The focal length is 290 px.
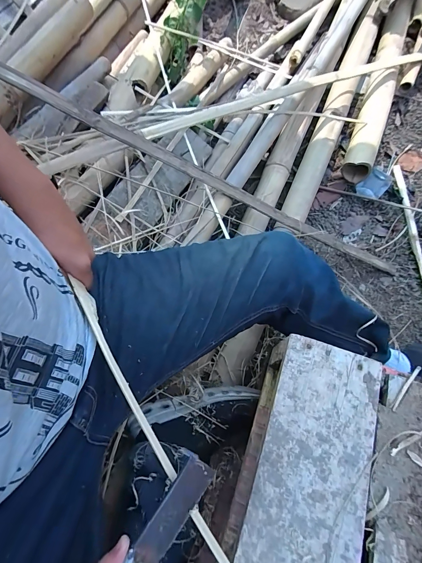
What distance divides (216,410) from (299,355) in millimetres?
208

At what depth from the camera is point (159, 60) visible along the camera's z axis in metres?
0.821

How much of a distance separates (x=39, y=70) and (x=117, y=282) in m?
0.594

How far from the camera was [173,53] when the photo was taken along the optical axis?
0.897 m

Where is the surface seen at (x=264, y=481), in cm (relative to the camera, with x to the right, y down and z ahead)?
(5.8, 21.7, 31.3)

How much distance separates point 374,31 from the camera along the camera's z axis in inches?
37.97

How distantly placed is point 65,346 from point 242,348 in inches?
15.83

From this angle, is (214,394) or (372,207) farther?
(372,207)

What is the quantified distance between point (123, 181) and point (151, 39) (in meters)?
0.569

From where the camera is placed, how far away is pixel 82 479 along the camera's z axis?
333 mm

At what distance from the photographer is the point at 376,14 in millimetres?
964

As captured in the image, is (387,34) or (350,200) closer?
(350,200)

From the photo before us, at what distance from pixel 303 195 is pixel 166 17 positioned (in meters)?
0.645

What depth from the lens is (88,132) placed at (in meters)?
0.617

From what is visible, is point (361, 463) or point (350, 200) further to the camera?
point (350, 200)

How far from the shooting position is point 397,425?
1.102 ft

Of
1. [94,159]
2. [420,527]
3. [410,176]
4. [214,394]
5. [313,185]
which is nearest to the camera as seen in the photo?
[420,527]

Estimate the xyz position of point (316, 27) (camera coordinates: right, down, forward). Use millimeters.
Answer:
(352, -849, 962)

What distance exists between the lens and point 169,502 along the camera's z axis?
10.88 inches

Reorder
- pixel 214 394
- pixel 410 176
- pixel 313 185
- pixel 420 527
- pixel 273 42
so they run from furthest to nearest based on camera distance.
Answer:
pixel 273 42 → pixel 410 176 → pixel 313 185 → pixel 214 394 → pixel 420 527

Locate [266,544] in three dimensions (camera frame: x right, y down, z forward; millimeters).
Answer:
(56, 266, 291)

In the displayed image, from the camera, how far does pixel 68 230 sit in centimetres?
35.0

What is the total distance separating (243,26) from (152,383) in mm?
1326
